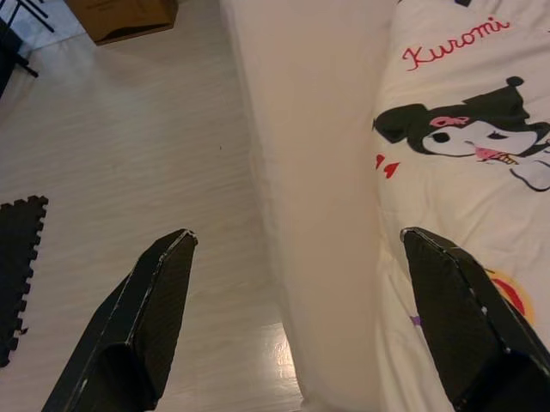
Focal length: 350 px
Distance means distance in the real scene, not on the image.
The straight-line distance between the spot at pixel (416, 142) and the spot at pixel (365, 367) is 28.2 cm.
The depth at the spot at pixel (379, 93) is 53.6 cm.
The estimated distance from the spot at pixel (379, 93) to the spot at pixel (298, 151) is 15.6 cm.
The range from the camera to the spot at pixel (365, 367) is 42.2 cm.
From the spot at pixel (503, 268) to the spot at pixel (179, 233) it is 28.4 cm.
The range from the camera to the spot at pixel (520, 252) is 28.5 cm.
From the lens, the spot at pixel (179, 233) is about 10.1 cm away.
